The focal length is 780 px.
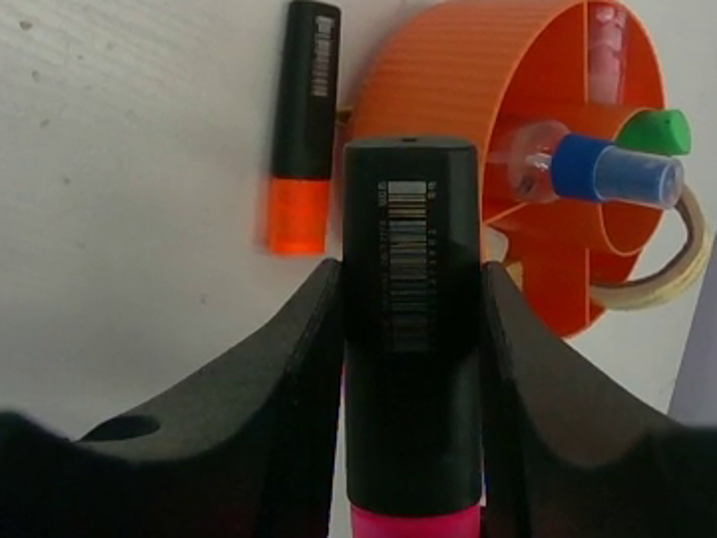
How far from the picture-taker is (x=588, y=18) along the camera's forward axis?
31.1 centimetres

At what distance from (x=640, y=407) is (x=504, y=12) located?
0.25 m

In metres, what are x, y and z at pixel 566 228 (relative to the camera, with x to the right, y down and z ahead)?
(0.085, -0.016, 0.309)

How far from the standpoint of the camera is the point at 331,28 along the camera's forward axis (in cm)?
31.7

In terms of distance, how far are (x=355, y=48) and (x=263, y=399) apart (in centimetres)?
27.9

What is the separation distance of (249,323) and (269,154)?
0.07m

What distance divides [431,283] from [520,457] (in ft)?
0.26

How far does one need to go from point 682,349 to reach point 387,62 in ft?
1.64

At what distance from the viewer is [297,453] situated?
92 millimetres

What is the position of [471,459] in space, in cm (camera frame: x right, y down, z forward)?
(2.2, 3.7, 15.4)

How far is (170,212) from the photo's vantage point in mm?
302

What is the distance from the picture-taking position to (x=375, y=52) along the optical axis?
352 mm

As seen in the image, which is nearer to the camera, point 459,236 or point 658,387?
point 459,236

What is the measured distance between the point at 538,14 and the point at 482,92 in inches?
1.61

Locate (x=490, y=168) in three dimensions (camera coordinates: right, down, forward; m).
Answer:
(0.048, -0.036, 0.277)

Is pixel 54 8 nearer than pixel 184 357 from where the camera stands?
Yes

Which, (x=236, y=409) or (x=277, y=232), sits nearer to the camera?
(x=236, y=409)

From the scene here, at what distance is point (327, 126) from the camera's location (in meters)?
0.33

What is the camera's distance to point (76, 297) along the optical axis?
0.28 metres

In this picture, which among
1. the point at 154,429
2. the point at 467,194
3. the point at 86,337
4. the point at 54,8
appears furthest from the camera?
the point at 86,337

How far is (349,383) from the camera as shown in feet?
0.50

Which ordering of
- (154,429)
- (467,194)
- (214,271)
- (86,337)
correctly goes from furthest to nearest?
(214,271) → (86,337) → (467,194) → (154,429)

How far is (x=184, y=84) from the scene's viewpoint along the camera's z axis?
0.960ft
